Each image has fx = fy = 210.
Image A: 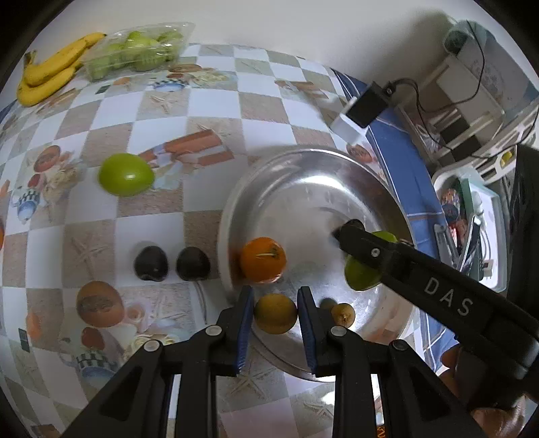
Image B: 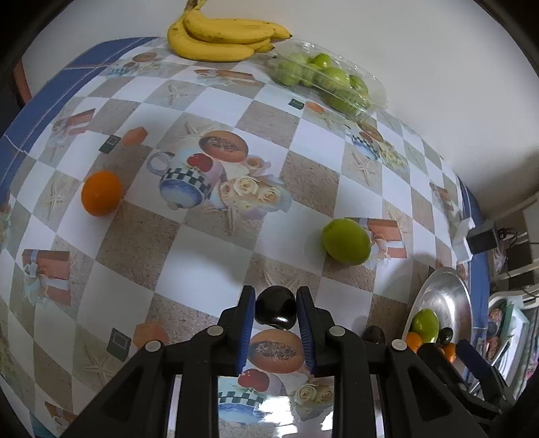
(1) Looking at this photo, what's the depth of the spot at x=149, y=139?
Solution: approximately 0.172 meters
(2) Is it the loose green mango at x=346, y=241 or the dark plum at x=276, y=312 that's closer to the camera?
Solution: the dark plum
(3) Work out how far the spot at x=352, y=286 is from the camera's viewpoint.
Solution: approximately 0.190 meters
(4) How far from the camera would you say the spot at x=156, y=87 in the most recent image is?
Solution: approximately 0.193 meters
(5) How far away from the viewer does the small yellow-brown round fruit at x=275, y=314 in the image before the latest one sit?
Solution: approximately 0.111 meters
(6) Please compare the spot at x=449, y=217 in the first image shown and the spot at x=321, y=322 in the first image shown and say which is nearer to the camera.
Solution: the spot at x=321, y=322 in the first image shown
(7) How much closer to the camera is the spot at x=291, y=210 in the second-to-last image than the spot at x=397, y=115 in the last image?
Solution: 0.121 meters
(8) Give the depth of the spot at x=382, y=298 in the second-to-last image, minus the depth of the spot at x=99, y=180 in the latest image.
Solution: 0.099 meters
